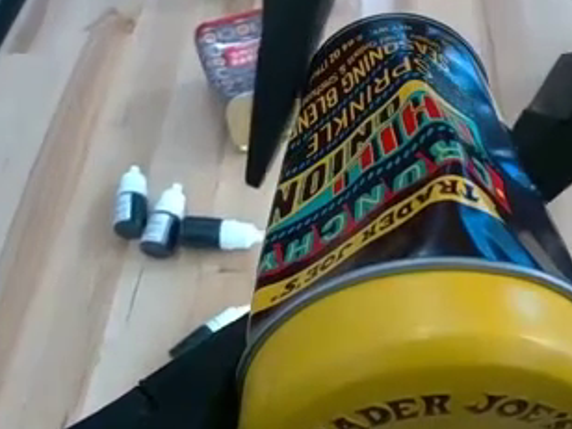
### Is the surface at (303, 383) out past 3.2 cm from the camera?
yes

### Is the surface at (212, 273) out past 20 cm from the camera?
yes

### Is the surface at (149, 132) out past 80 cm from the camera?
no

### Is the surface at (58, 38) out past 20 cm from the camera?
yes

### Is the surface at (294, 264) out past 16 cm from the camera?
no

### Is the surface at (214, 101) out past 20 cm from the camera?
yes

